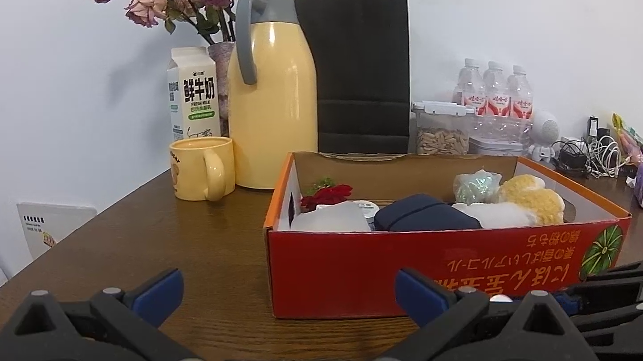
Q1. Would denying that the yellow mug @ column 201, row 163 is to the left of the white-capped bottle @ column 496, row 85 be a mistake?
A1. yes

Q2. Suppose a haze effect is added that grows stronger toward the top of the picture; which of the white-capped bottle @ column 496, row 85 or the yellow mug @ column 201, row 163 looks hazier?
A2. the white-capped bottle

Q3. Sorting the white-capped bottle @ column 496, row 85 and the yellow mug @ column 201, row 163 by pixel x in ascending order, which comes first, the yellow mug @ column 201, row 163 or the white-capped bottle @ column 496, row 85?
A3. the yellow mug

